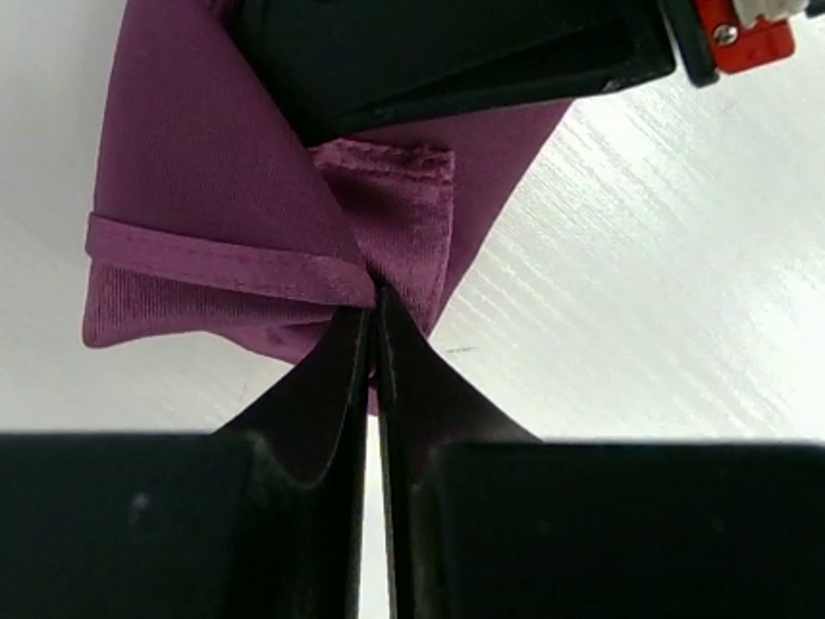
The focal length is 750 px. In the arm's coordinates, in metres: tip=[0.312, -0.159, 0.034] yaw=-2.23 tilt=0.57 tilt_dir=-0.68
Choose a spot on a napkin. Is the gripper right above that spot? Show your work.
Napkin: pixel (234, 234)
Going straight down, the gripper lands at: (370, 266)
Error right in the image ~ -0.024 m
Error up in the image ~ 0.021 m
Image right, in the arm's axes = (cos(yaw), sin(yaw)) = (cos(-2.23), sin(-2.23)) = (-0.612, -0.790)
Image up, in the arm's axes = (-sin(yaw), cos(yaw)) = (0.790, -0.612)
Move = error right * image right + error up * image up = -0.024 * (-0.612, -0.790) + 0.021 * (0.790, -0.612) = (0.031, 0.006) m
Target = tip + move = (0.312, -0.159) + (0.031, 0.006) = (0.343, -0.153) m
Distance to move = sqrt(0.031**2 + 0.006**2) = 0.032 m
Lined up (within 0.02 m)? 0.032 >= 0.02, so no
